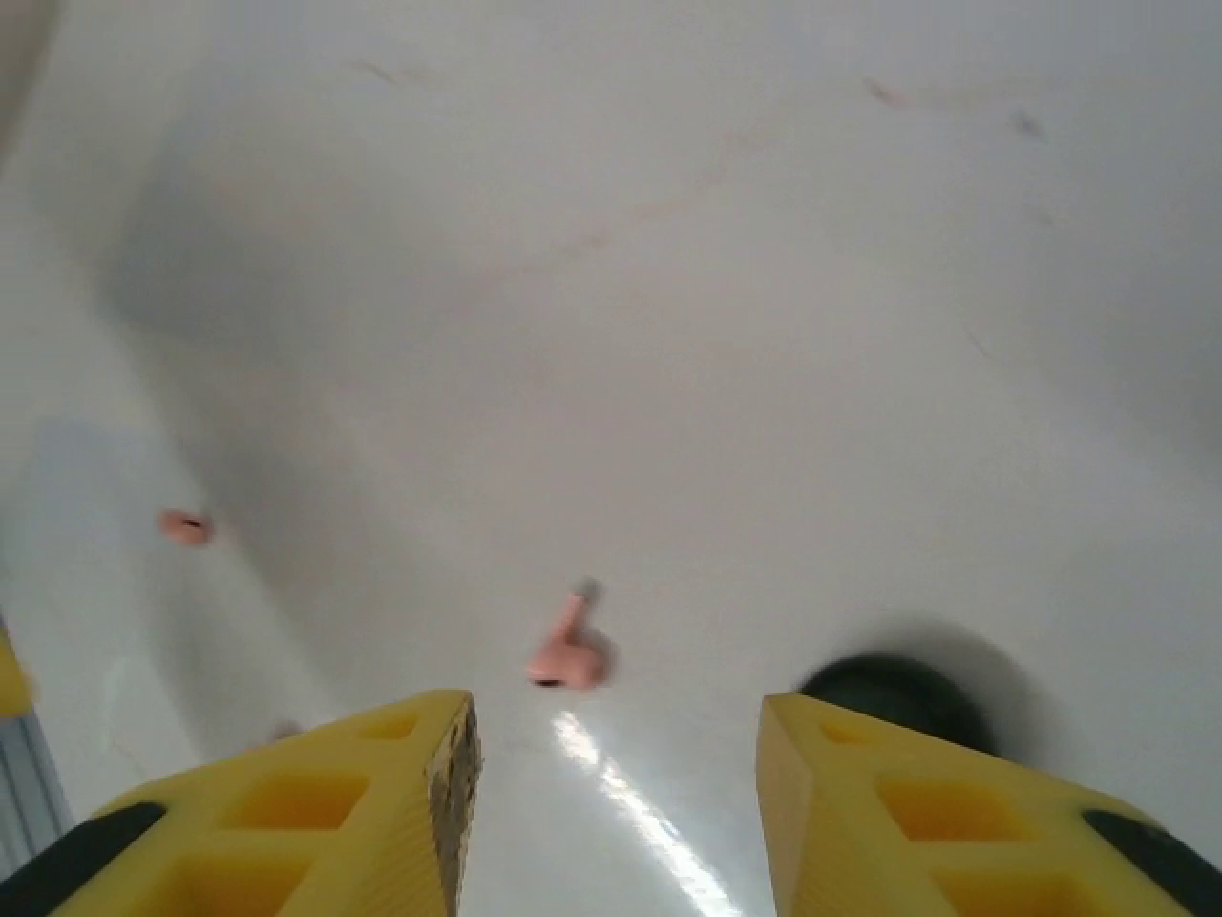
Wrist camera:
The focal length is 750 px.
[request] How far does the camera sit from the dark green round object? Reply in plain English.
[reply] 17 cm.
